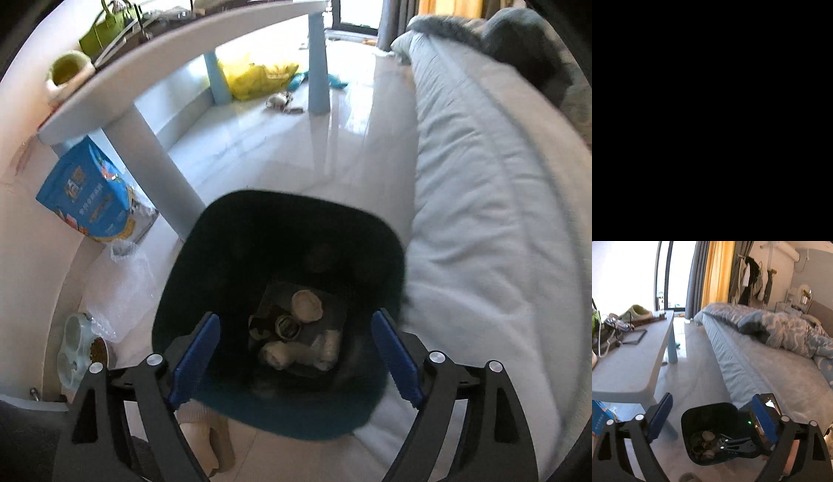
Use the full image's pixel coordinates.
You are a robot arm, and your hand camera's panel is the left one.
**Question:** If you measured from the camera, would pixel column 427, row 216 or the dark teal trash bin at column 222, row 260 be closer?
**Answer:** It looks like pixel column 427, row 216 is nearer.

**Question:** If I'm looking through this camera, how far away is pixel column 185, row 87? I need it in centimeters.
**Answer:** That's 68.2 centimeters.

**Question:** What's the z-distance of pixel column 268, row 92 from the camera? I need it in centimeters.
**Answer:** Maybe 82.5 centimeters.

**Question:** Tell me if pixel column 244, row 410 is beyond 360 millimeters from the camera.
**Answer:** No

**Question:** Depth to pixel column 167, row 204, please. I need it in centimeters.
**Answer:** Its depth is about 27.0 centimeters.

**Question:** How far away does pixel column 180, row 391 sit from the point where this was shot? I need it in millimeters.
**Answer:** About 61 millimeters.

